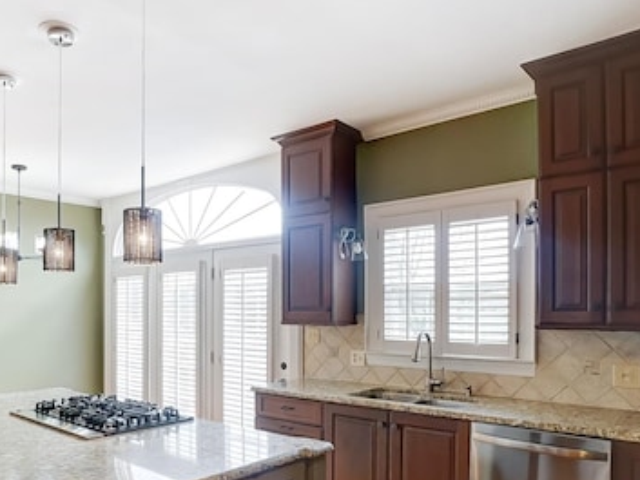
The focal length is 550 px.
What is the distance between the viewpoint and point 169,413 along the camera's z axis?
2431 mm

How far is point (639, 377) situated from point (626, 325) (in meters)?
0.41

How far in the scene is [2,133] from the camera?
367 centimetres

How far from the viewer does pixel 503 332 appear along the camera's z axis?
10.7 ft

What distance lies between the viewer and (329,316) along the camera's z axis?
364 cm

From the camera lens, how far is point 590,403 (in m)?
3.00

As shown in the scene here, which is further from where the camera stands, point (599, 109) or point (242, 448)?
point (599, 109)

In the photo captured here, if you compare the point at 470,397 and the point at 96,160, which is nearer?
the point at 470,397

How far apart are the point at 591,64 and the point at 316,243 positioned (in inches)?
70.4

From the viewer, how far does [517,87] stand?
3.31 metres

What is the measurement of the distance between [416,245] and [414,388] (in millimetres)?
912

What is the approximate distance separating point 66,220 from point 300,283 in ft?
10.5

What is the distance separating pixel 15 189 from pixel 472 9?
14.8 ft

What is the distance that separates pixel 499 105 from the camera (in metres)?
3.44

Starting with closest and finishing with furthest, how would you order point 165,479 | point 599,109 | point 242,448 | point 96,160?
point 165,479, point 242,448, point 599,109, point 96,160

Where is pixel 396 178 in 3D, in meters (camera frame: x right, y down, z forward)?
(0.49, -0.40, 3.80)

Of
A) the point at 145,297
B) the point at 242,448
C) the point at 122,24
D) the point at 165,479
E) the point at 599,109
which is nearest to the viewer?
the point at 165,479

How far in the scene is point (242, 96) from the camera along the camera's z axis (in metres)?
3.27

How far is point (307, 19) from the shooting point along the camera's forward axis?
2441 millimetres

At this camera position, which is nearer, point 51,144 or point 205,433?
point 205,433

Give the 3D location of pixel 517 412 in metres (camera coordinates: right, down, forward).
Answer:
(0.98, 0.87, 2.83)

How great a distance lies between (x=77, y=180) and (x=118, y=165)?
735 millimetres

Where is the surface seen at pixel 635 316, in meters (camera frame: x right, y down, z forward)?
(1.40, 0.36, 2.65)
